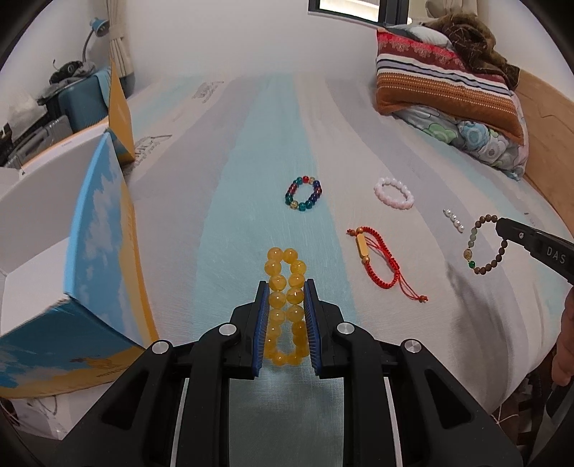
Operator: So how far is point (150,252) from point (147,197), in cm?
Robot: approximately 11.2 cm
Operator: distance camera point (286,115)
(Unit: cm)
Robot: approximately 55.6 cm
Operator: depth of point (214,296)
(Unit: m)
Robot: approximately 0.186 m
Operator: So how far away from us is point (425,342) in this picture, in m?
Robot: approximately 0.162 m
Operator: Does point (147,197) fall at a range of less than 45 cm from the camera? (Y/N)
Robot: Y
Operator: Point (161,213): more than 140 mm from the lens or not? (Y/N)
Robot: Y
